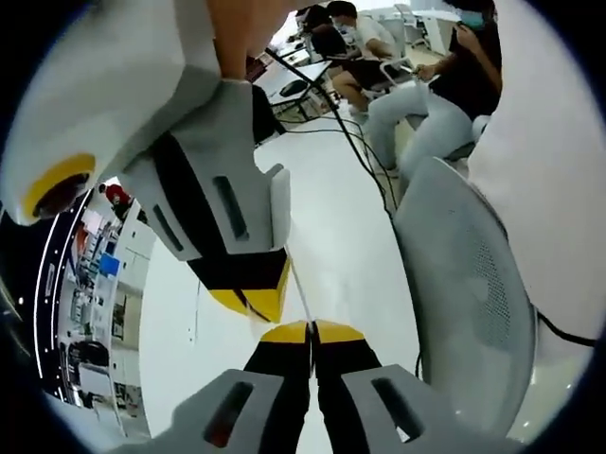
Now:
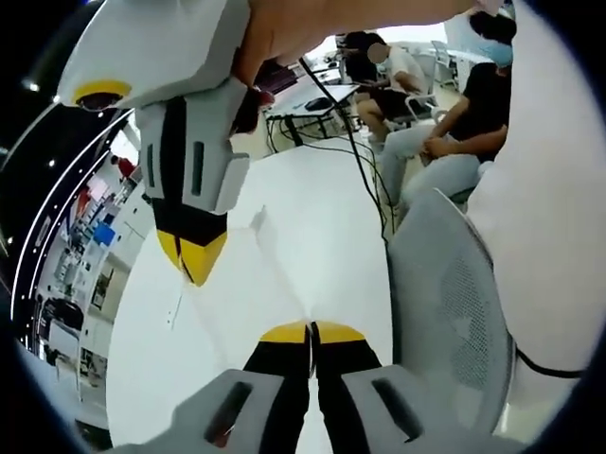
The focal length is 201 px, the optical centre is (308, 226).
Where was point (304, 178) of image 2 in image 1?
[294, 165]
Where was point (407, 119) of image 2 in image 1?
[385, 85]
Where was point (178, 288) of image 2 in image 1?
[193, 302]
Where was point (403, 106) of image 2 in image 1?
[379, 73]
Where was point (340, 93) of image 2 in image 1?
[313, 72]
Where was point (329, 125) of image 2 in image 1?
[307, 105]
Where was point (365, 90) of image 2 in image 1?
[337, 64]
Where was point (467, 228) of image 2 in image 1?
[474, 195]
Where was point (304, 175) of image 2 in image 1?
[294, 162]
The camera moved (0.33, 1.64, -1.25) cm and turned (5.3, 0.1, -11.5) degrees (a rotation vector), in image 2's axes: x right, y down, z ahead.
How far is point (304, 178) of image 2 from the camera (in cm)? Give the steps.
Match in image 1: (294, 165)
Lens distortion: small
Corrected for the turn = (294, 165) rotated by (-5.3, -0.1, 11.5) degrees = (304, 183)
Shift in y = 183 - 178 = 5 px, too small to triangulate
Depth by eye ≈ 61.7 cm
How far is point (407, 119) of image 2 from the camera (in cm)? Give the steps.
Match in image 1: (385, 85)
Lens distortion: too large to triangulate
Depth by eye ≈ 132.9 cm
